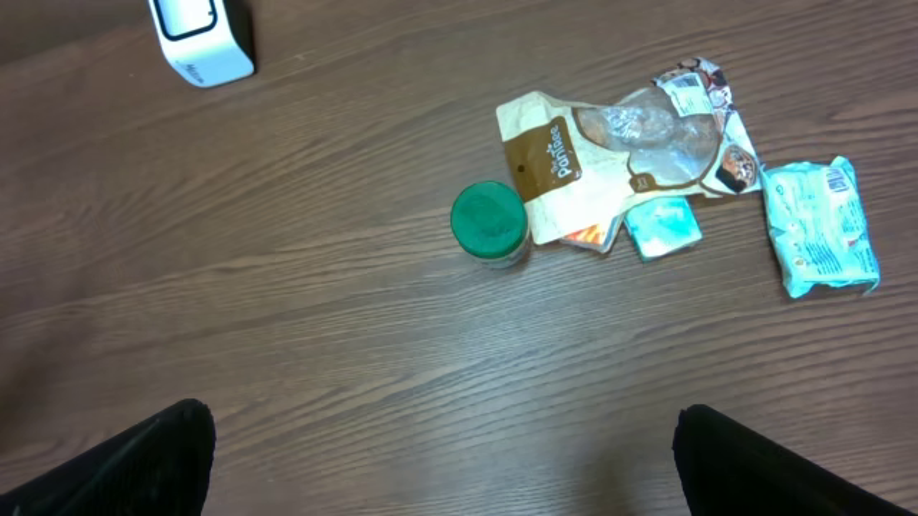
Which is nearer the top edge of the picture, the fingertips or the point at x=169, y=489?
The fingertips are closer to the top edge than the point at x=169, y=489.
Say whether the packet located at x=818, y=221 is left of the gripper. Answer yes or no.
No.
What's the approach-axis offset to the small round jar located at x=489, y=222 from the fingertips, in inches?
Only counting the approach direction, the small round jar located at x=489, y=222 is forward of the fingertip plane by 11.9 in.
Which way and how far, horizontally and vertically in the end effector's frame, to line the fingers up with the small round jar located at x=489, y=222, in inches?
The alignment correction needed for the small round jar located at x=489, y=222 in the gripper's own frame is 1.1 in right and 2.7 in down.
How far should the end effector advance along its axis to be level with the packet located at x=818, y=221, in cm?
The along-axis distance from the fingertips to the packet located at x=818, y=221 works out to 30.6 cm.
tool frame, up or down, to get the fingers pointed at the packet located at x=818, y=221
To aim directly at the packet located at x=818, y=221, the end effector must shift, in its own frame, down.
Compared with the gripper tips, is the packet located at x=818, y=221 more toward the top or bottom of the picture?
The packet located at x=818, y=221 is closer to the top edge than the gripper tips.
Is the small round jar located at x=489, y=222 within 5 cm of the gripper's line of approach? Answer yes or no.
No.
